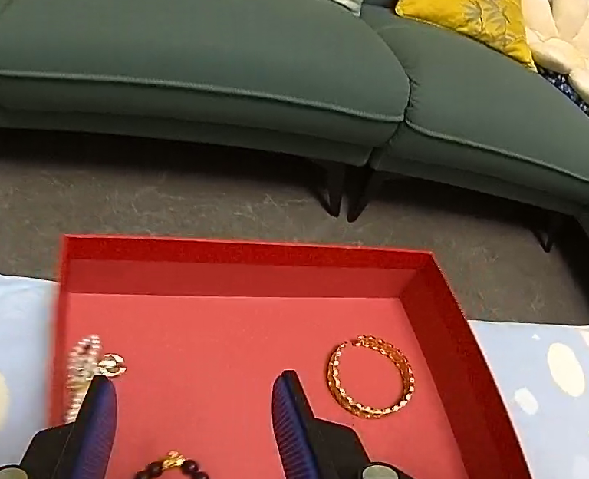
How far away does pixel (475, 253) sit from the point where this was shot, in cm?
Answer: 114.6 cm
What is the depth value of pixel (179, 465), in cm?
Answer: 21.1 cm
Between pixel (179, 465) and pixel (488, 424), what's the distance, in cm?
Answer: 18.0 cm
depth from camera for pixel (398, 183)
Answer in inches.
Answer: 49.3 in
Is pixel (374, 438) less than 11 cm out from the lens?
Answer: nope
